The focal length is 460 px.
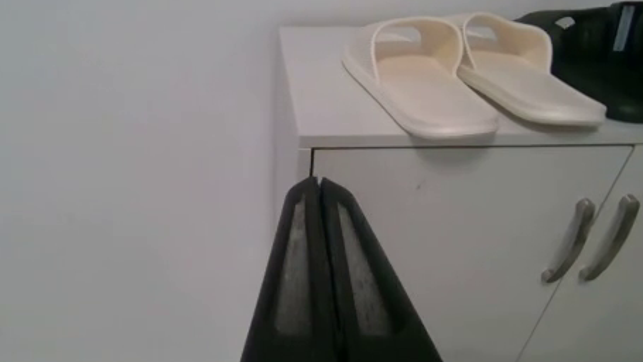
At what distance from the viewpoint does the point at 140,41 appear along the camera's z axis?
51.4cm

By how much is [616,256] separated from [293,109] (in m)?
0.312

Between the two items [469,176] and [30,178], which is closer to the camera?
[469,176]

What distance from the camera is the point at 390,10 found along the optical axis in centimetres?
54.6

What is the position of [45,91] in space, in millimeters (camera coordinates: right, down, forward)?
(-323, -106, 521)

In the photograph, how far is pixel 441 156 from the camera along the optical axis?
12.86 inches

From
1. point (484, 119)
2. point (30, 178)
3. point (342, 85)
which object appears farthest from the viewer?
point (30, 178)

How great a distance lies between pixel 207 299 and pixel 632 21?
2.077ft

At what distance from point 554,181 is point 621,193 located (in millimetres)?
63

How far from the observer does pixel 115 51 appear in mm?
514

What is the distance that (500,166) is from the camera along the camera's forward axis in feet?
1.120

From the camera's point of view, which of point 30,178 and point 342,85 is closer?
point 342,85

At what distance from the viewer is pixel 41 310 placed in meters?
0.692

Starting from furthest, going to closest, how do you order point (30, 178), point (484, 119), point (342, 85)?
1. point (30, 178)
2. point (342, 85)
3. point (484, 119)

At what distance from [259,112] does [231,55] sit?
7.6 centimetres

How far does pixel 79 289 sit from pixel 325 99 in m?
0.554

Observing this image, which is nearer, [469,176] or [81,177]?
[469,176]

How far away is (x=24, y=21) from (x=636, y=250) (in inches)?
25.20

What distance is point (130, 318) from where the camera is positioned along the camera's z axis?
0.730 m

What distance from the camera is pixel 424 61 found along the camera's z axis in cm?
39.2

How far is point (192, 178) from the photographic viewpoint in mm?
609

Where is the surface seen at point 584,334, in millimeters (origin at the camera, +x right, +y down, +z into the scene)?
(265, 156, 479)

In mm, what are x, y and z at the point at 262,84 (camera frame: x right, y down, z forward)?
(-72, -115, 558)
